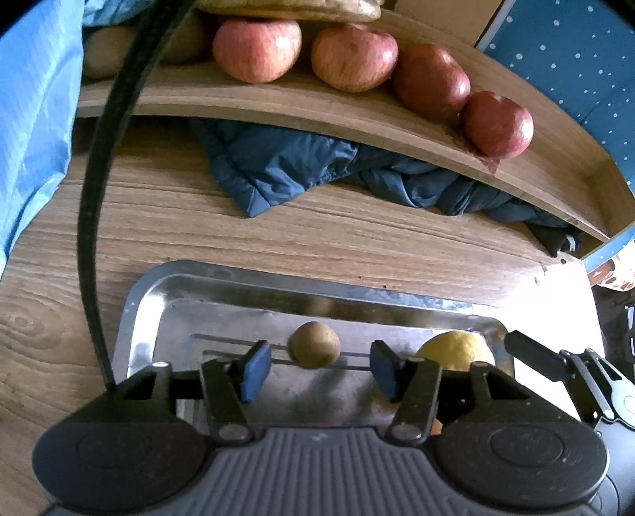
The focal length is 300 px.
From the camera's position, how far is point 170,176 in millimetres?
210

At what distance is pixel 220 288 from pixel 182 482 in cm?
14.1

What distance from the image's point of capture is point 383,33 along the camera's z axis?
0.165 metres

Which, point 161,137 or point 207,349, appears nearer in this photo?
point 207,349

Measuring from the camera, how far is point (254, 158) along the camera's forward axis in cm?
19.7

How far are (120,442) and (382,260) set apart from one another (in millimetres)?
208

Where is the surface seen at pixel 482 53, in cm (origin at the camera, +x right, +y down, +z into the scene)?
(15.9, -21.7, 19.3)

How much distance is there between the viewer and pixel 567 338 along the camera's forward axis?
247mm

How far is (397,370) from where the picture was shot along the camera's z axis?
3.93 inches

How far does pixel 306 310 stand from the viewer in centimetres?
18.9

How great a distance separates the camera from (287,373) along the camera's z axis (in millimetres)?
173

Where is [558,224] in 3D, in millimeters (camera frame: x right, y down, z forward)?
(299, -63, 273)

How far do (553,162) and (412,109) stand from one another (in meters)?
0.236

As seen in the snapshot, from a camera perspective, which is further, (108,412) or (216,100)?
(216,100)

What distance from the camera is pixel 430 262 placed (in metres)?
0.237

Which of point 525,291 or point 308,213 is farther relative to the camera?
point 525,291

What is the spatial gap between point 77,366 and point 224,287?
0.119 m
